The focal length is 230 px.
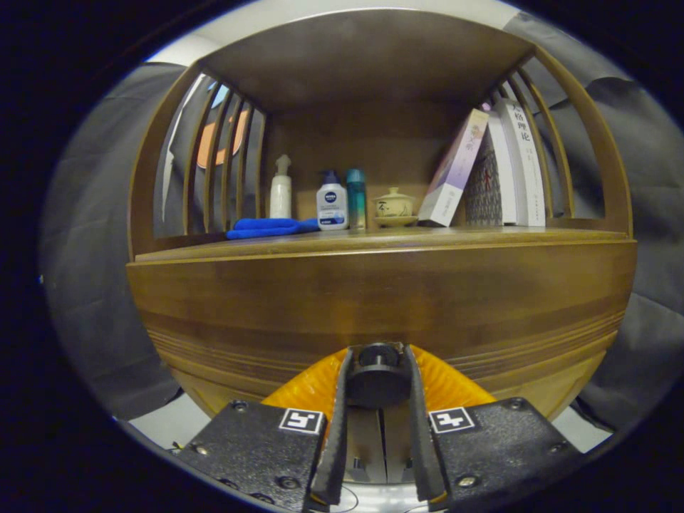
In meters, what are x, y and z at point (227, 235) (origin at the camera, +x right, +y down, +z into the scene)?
(-0.199, -0.041, 0.358)

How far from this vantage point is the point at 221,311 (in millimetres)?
155

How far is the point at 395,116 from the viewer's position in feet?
1.371

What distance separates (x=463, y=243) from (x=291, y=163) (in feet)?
1.533

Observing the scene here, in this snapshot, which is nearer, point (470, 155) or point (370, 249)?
point (370, 249)

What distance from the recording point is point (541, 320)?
0.110 m

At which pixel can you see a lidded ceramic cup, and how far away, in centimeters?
[393,206], 37.5 centimeters

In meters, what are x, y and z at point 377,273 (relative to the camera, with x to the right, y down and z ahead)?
(0.020, 0.011, 0.128)

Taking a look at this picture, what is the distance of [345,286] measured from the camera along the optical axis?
133mm

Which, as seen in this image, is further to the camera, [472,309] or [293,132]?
[293,132]

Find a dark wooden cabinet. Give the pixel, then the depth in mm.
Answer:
(375, 299), 131 mm

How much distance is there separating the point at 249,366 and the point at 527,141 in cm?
47.7

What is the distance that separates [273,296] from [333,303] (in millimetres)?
40

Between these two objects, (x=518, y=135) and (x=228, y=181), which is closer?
(x=518, y=135)

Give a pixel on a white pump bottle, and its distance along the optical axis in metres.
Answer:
(280, 189), 0.442 metres

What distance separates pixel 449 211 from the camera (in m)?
0.273

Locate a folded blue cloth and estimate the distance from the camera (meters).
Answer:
[268,227], 0.357 meters

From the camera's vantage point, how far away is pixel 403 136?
1.391 feet

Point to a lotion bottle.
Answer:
(333,201)

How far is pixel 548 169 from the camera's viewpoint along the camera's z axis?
0.209 m

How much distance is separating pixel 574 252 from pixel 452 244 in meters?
0.100

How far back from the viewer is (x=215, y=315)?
0.157 meters
